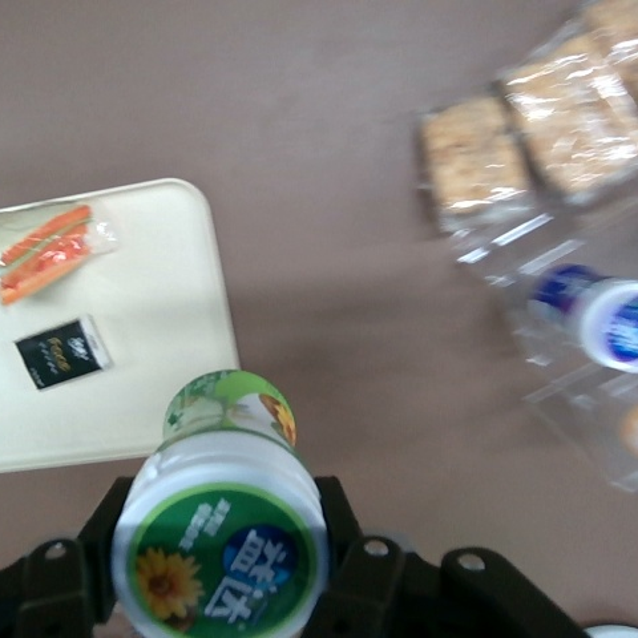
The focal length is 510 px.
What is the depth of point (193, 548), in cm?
12.0
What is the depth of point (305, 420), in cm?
51.5
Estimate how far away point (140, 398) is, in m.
0.52
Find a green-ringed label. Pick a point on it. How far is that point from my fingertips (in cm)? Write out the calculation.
Where the fingertips would meet: at (231, 495), depth ≈ 15.5 cm
Green-ringed label: at (221, 557), depth ≈ 12.1 cm
Forward = object depth − fingertip depth = 12.1 − 15.5 = -3.4 cm
Right of the fingertips ≈ 0.0 cm
Down from the fingertips ≈ 0.3 cm
Distance = √(forward² + right² + down²) = √((-3.4)² + 0.0² + 0.3²) = 3.4 cm
